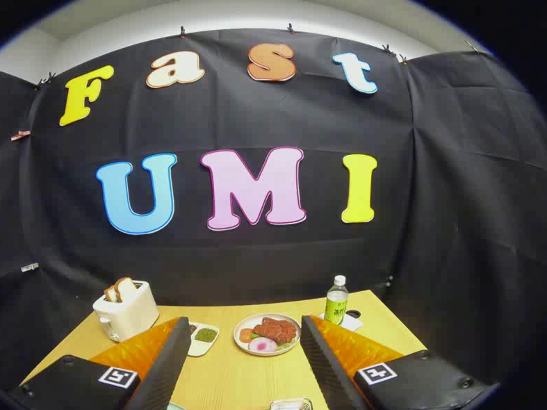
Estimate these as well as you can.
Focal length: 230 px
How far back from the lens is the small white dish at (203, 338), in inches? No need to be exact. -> 22 inches.
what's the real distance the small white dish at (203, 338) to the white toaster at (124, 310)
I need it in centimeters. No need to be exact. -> 26 centimeters.
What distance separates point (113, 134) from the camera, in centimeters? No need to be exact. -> 74 centimeters.
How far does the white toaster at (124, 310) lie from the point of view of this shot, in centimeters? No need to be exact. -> 49 centimeters.
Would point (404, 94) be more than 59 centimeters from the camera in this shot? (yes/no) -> Yes.
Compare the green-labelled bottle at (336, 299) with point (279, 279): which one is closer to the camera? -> The green-labelled bottle at (336, 299).
